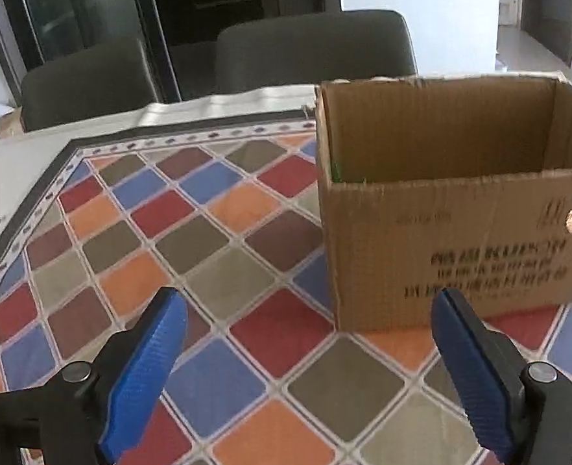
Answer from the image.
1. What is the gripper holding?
Nothing
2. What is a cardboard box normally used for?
It is used for storing or carrying things.
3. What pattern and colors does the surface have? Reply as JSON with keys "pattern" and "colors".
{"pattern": "diamond checks", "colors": ["red", "blue", "orange", "brown", "beige"]}
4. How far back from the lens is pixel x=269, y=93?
about 65.0 cm
